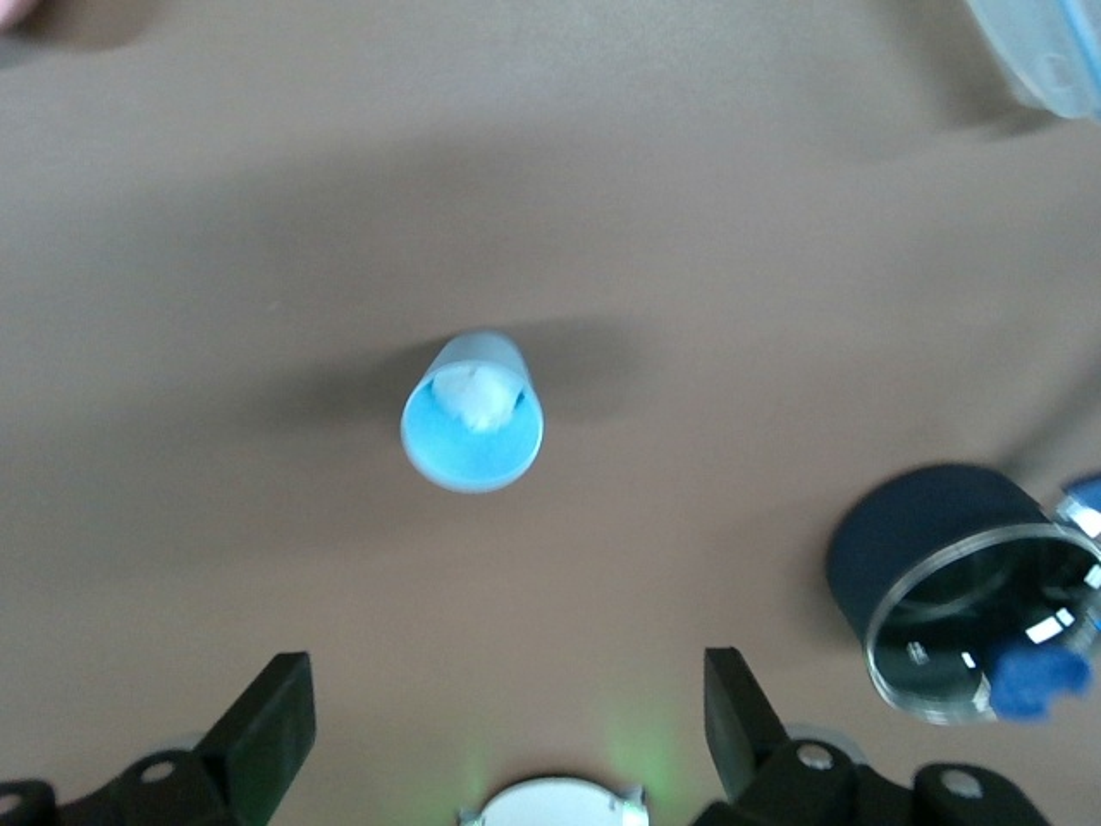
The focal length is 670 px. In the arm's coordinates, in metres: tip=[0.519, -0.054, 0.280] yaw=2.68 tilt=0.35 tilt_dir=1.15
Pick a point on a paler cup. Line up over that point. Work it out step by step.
Paler cup: at (473, 420)
Where the gripper would land: (524, 307)
Offset right in the picture ≈ -0.033 m
Offset up in the picture ≈ -0.066 m
Picture right, in the arm's axes = (cos(yaw), sin(yaw)) = (cos(2.68), sin(2.68)) = (-0.895, 0.445)
Picture up, in the arm's axes = (-sin(yaw), cos(yaw)) = (-0.445, -0.895)
Move = offset right * picture right + offset up * picture up = -0.033 * (-0.895, 0.445) + (-0.066) * (-0.445, -0.895) = (0.059, 0.044) m
New position = tip + move = (0.519, -0.054) + (0.059, 0.044) = (0.578, -0.010) m
Distance to move = sqrt(0.059^2 + 0.044^2) = 0.074 m
Lined up to begin with (within 0.02 m)? 0.074 >= 0.02, so no
